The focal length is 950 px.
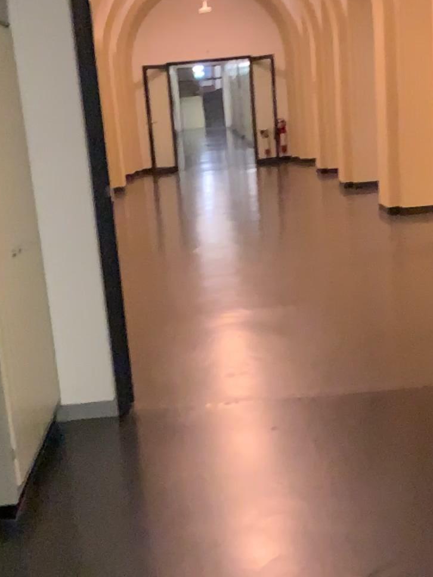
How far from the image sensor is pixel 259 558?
10.1ft

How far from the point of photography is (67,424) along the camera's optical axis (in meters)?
4.55

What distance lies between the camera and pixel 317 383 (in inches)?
190

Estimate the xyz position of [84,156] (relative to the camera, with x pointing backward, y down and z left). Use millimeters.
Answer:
(-4483, -617, 613)

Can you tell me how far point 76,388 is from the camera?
15.1 ft

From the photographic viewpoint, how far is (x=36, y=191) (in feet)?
14.1

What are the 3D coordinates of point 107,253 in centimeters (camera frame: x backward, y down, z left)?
(-461, -16, 52)

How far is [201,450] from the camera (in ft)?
13.3

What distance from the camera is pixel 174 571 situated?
9.97 feet

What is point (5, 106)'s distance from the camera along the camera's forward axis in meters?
4.18

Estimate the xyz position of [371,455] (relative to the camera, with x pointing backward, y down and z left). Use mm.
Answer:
(-3889, 686, -637)

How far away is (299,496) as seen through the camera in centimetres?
355
